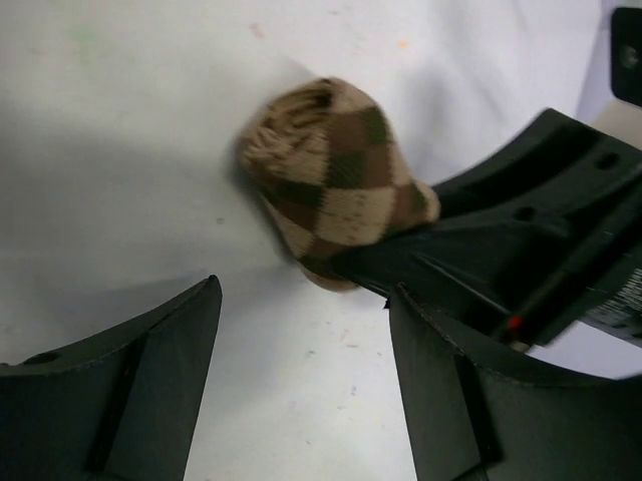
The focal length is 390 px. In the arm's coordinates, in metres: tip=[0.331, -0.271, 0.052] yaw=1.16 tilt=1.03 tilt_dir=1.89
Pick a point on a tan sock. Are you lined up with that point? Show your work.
Tan sock: at (322, 157)
Where the gripper would land if lowered straight down: (240, 268)
Gap right in the image ≈ -0.001 m
Gap up in the image ≈ 0.049 m
Image right, in the arm's axes = (cos(yaw), sin(yaw)) = (cos(1.16), sin(1.16)) = (0.399, 0.917)
Image up, in the arm's axes = (-sin(yaw), cos(yaw)) = (-0.917, 0.399)
Move = gap right × image right + gap up × image up = -0.001 × (0.399, 0.917) + 0.049 × (-0.917, 0.399) = (-0.045, 0.019) m
Target = tip + move = (0.331, -0.271) + (-0.045, 0.019) = (0.286, -0.252) m
Length of the move = √((-0.045)² + 0.019²) = 0.049 m
Lined up (within 0.02 m)? 0.049 ≥ 0.02, so no
